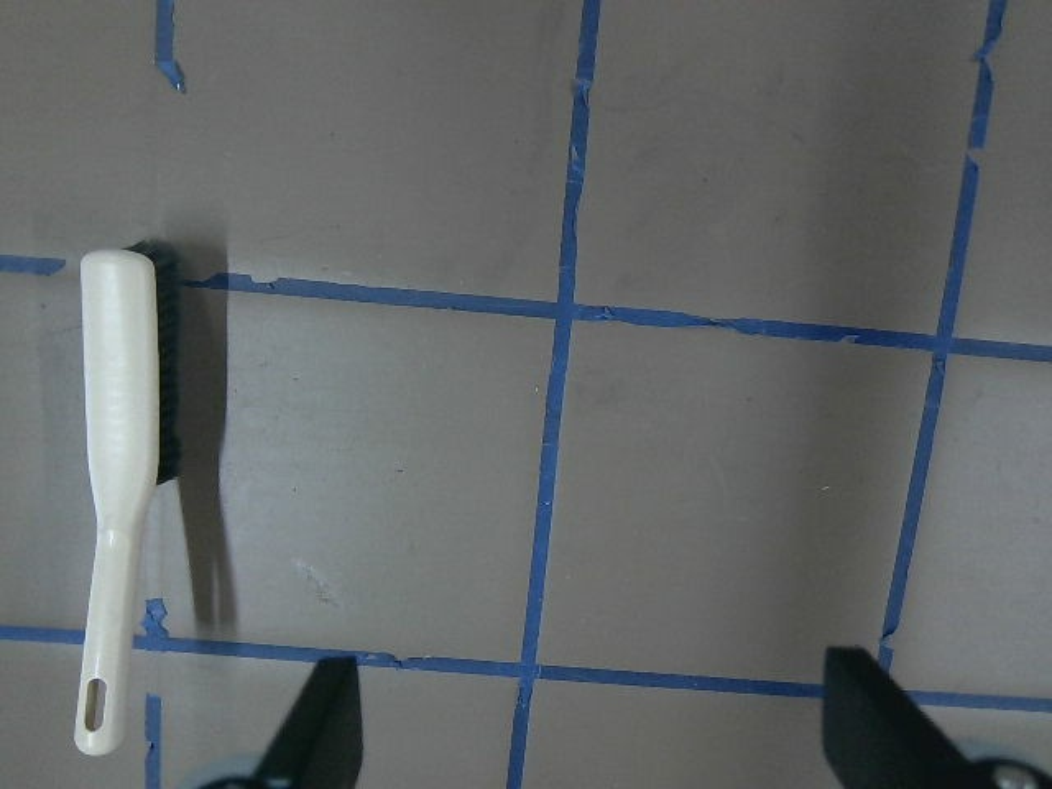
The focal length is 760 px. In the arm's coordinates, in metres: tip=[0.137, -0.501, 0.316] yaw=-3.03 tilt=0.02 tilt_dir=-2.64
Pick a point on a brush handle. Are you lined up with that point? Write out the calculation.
Brush handle: pixel (119, 286)
Going straight down, the gripper lands at: (539, 433)
Offset right in the picture ≈ -0.225 m
Offset up in the picture ≈ 0.094 m
Picture right, in the arm's axes = (cos(yaw), sin(yaw)) = (cos(-3.03), sin(-3.03)) = (-0.994, -0.111)
Picture up, in the arm's axes = (-sin(yaw), cos(yaw)) = (0.111, -0.994)
Move = offset right · picture right + offset up · picture up = -0.225 · (-0.994, -0.111) + 0.094 · (0.111, -0.994) = (0.234, -0.068) m
Goal = tip + move = (0.137, -0.501) + (0.234, -0.068) = (0.371, -0.569) m
Length of the move = √(0.234² + (-0.068)²) = 0.244 m
Lined up (within 0.02 m)? 0.244 ≥ 0.02, so no
